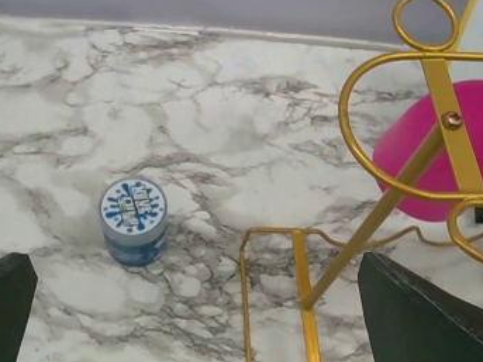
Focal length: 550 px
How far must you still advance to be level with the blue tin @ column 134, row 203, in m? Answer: 0.245 meters
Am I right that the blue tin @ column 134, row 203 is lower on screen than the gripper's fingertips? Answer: no
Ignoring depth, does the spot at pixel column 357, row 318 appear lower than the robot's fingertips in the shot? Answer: yes
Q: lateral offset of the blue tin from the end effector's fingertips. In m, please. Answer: left by 0.074 meters
